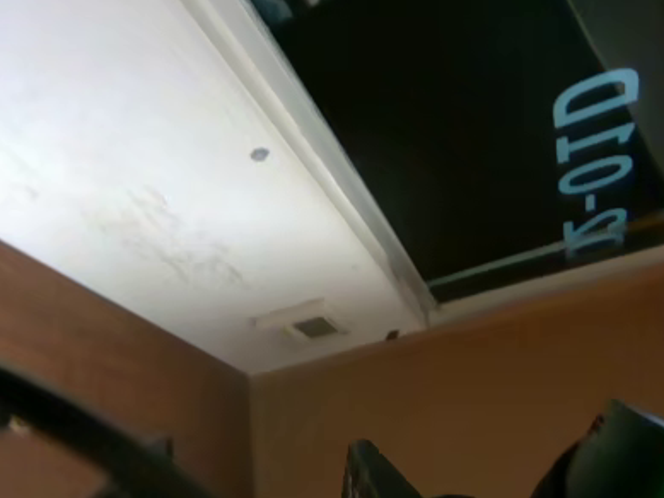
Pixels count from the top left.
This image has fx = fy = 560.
**From where this photo was taken, how far away is the spot at column 248, row 359 in centimetres? Tell me briefly.**
The depth is 103.0 cm.

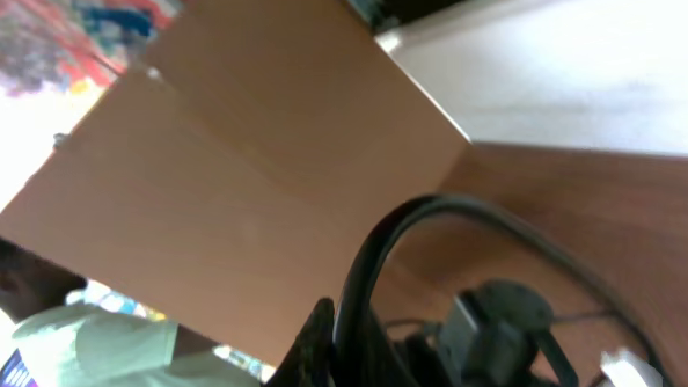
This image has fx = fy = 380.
**From where this photo was taken, how far away is the spot at column 30, row 232 in centimetres? Tell me briefly.**
The depth is 70.8 cm.

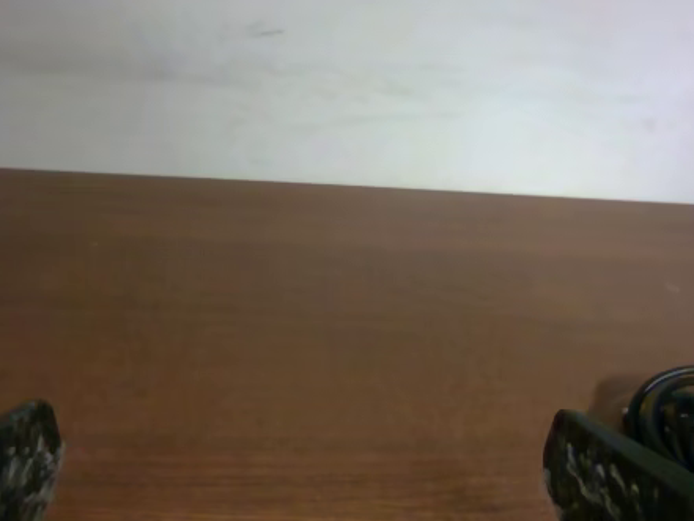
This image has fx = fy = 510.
**From where this photo was taken, how far away is the spot at column 121, row 164 in centimetres? Tell me briefly.**
The depth is 59.3 cm.

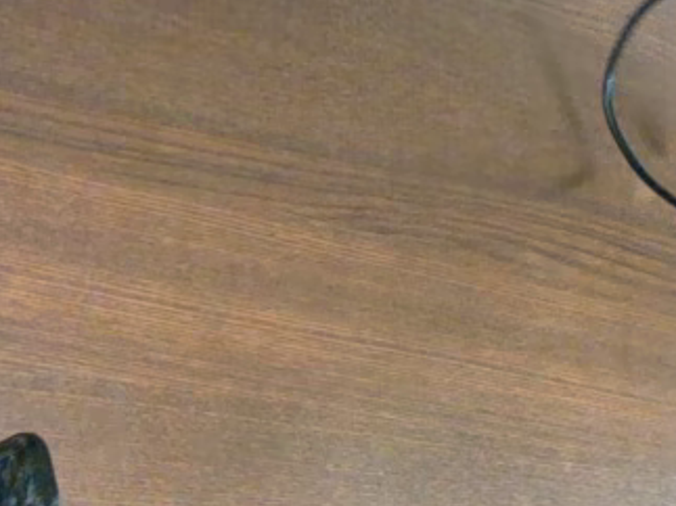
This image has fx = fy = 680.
**From where this photo was taken, how far away is the spot at column 162, row 429 in centimetres? Tell me briefly.**
The depth is 33.9 cm.

